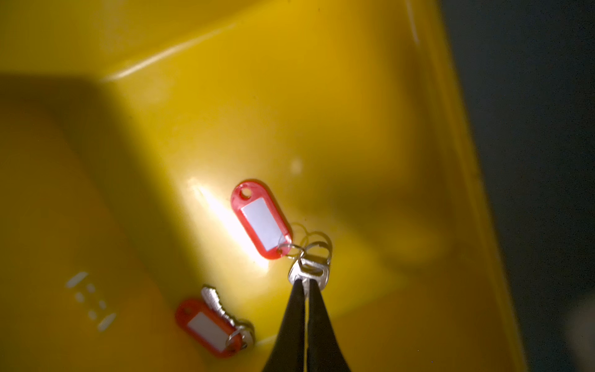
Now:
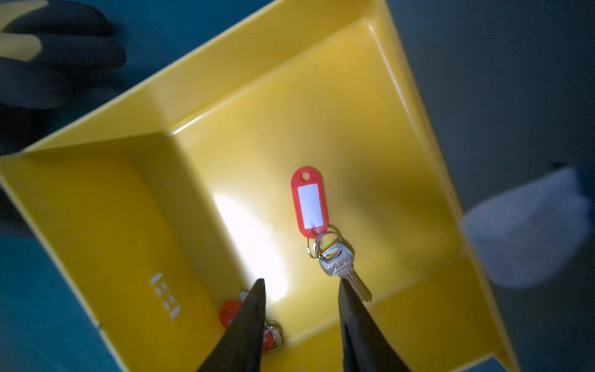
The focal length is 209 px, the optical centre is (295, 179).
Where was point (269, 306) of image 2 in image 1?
[239, 303]
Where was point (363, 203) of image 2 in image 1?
[351, 187]
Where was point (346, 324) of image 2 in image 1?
on the gripper
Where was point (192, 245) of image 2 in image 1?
[139, 238]
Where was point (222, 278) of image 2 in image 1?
[180, 276]
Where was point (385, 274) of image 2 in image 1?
[372, 267]
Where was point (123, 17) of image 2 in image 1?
out of view
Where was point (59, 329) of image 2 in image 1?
out of view
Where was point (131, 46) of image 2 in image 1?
out of view
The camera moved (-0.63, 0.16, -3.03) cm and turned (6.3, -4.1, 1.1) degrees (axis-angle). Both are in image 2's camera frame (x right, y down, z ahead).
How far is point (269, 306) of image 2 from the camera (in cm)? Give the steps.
Match in image 1: (239, 303)
Lens distortion: small, but non-square pixels can throw off triangulation
Estimated depth ~ 16.0 cm
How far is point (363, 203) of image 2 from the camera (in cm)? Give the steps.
Match in image 1: (351, 187)
Lens distortion: small
Corrected for the turn = (351, 187) rotated by (-6.3, 4.1, -1.1) degrees = (368, 209)
Shift in y = 209 - 203 = 6 px, too small to triangulate
Estimated depth ~ 15.7 cm
